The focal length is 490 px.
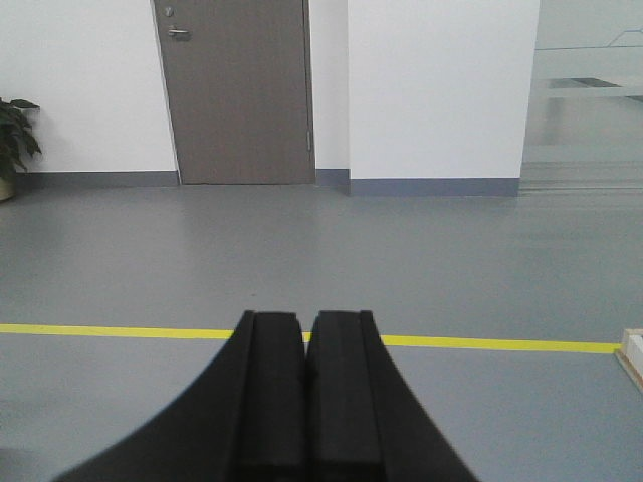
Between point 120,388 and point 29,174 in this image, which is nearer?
point 120,388

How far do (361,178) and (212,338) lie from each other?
1.54 m

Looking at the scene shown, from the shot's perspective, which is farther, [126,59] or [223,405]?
[126,59]

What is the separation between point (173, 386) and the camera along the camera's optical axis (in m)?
1.47

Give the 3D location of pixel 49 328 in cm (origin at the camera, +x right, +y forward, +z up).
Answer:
(-92.1, 178.2, -39.1)

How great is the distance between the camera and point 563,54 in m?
2.65

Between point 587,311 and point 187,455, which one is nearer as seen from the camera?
point 187,455

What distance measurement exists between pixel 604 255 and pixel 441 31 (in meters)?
1.34

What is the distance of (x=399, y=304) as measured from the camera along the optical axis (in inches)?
71.61

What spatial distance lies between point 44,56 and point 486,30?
8.550ft

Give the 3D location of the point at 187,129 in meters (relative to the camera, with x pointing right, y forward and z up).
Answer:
(-0.776, 3.180, 0.576)

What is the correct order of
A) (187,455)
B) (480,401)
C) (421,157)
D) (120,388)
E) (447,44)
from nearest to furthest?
(187,455) → (480,401) → (120,388) → (447,44) → (421,157)

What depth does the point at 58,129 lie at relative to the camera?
10.736 feet

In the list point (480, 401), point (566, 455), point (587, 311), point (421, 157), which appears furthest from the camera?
point (421, 157)

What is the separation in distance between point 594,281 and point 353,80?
1.54 m

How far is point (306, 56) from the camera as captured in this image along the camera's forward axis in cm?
293.4

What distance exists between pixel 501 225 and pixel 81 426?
1.98 m

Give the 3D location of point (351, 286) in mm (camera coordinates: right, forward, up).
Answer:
(166, 1957, -267)

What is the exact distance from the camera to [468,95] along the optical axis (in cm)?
268.6

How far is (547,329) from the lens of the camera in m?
1.64

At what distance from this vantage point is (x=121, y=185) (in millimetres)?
3384

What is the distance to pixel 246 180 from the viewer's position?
3.28 m

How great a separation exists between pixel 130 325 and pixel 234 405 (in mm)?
1830
